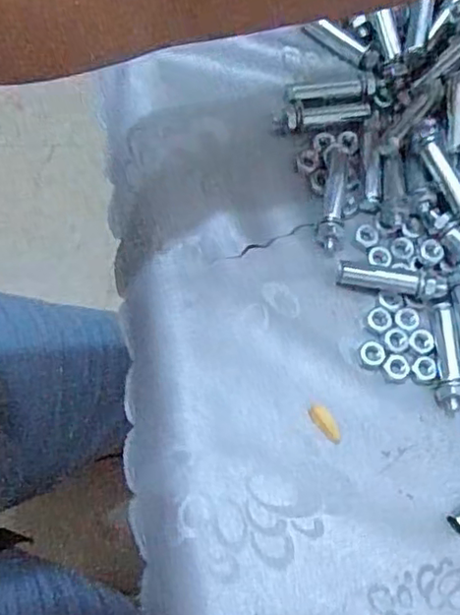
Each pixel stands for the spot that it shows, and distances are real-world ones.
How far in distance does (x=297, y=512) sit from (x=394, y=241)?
15.2 cm

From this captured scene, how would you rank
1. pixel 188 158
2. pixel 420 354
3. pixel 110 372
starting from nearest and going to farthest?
pixel 420 354, pixel 188 158, pixel 110 372

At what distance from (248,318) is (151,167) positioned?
10.5 centimetres

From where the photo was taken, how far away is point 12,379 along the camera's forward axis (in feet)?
1.620

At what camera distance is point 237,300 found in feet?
1.056

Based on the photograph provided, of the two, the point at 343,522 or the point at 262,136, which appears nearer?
the point at 343,522

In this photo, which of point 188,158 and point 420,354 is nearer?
point 420,354

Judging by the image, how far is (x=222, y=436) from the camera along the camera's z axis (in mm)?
303

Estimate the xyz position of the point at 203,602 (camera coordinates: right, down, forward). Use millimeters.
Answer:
(-12, 133, 272)

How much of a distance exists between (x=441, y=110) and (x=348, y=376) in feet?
0.520

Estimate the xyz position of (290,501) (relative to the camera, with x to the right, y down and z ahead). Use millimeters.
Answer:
(29, 92, 290)

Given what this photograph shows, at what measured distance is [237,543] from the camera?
0.928ft

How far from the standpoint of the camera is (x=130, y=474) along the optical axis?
1.010 feet

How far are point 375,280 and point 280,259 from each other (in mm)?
50

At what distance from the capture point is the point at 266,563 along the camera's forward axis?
280 mm

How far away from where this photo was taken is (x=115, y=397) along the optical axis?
1.810ft

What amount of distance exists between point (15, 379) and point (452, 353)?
33.8 centimetres

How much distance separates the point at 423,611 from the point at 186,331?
177 mm

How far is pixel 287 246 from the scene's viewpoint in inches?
13.13

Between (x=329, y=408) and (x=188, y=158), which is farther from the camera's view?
(x=188, y=158)

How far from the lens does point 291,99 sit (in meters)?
0.359

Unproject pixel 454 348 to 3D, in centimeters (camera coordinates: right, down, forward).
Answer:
(11.5, 2.1, 31.9)

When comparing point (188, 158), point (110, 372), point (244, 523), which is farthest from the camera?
point (110, 372)
